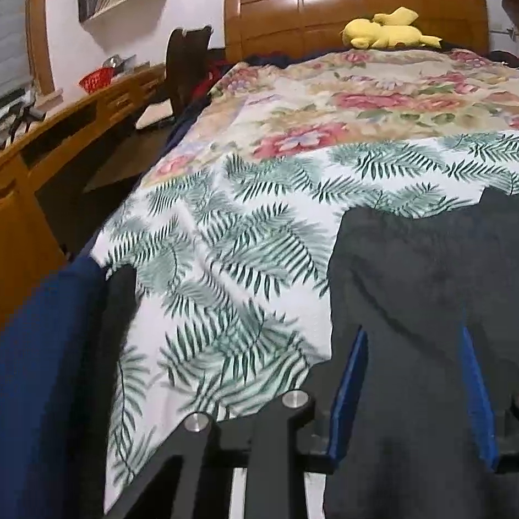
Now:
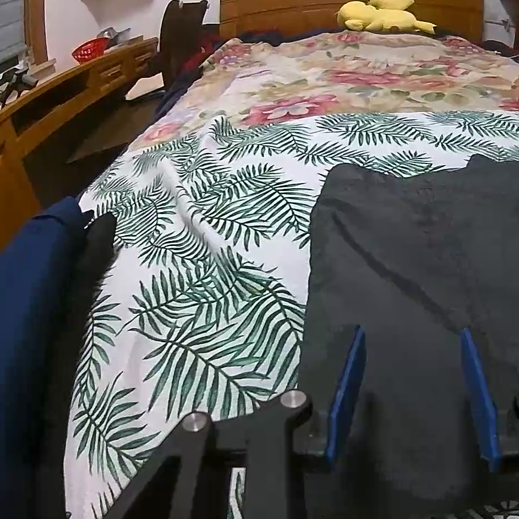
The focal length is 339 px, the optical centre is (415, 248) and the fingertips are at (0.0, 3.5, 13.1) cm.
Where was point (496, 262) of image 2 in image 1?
[511, 308]
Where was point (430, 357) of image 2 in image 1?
[443, 406]
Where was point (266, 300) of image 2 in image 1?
[291, 356]
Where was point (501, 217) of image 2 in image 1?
[516, 259]
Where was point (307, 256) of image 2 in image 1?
[328, 310]
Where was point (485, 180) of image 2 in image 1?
[499, 219]
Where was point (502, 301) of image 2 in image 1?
[516, 350]
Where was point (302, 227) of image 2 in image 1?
[320, 273]
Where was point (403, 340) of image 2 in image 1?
[422, 397]
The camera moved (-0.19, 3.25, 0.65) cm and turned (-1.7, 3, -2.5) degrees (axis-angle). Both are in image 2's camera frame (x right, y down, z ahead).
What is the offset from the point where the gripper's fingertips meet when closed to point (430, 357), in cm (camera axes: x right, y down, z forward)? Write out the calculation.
In image 1: (443, 406)
Lens distortion: too large to triangulate
Depth by eye: about 17.9 cm
Right of the camera: about 0.8 cm
Down from the camera: about 6.0 cm
From the fingertips = (right, down, depth) - fingertips = (0.8, 6.0, 17.9) - (0.0, 3.5, 13.1) = (0.8, 2.5, 4.8) cm
Would closing now pinch that exact spot? no
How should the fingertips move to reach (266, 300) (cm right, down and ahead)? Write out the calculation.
In image 1: (291, 356)
Lens distortion: too large to triangulate
Depth by eye: about 23.2 cm
Right of the camera: about -11.1 cm
Down from the camera: about 3.8 cm
From the fingertips = (right, down, depth) - fingertips = (-11.1, 3.8, 23.2) - (0.0, 3.5, 13.1) = (-11.1, 0.3, 10.1) cm
Would closing now pinch that exact spot? no
